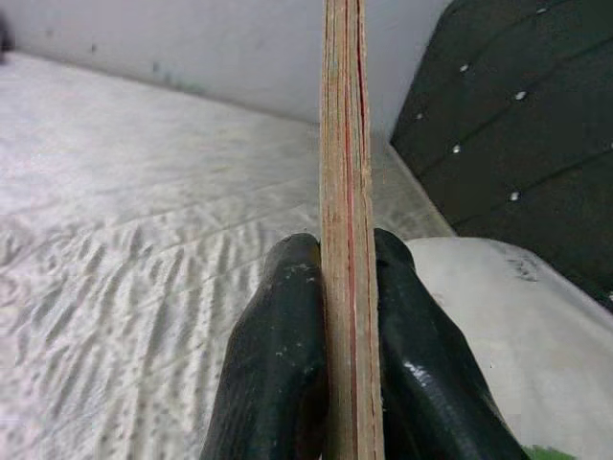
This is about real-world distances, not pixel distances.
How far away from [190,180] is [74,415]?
536mm

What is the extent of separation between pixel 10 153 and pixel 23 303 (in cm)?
40.9

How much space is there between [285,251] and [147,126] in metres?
1.040

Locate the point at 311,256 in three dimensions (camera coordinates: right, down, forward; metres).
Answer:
(0.000, 0.005, 0.079)

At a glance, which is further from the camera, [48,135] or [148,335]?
[48,135]

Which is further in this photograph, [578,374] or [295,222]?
[295,222]

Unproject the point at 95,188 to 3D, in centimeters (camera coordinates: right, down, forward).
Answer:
(-40.8, -8.1, 73.8)

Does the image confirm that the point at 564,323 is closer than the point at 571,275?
Yes

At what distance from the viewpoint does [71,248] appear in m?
0.600

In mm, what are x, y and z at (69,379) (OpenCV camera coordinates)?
(-272, 168, 440)

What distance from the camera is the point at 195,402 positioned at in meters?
0.459

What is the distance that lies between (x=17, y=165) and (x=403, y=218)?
831 mm

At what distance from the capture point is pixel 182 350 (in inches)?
20.05

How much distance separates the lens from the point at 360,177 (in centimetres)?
7.0

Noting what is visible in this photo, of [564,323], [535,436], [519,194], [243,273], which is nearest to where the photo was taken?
[535,436]

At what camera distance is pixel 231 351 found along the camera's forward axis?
0.219 feet

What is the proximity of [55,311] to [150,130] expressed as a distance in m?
0.610

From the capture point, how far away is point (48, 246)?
1.939ft

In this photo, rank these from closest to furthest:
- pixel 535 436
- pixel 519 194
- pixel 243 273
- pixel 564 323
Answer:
pixel 535 436, pixel 564 323, pixel 243 273, pixel 519 194

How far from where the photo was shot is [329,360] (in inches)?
2.58

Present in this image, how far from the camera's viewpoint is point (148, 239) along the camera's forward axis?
2.180ft

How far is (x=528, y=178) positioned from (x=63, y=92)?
1157mm

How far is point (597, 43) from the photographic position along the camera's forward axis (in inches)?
27.62
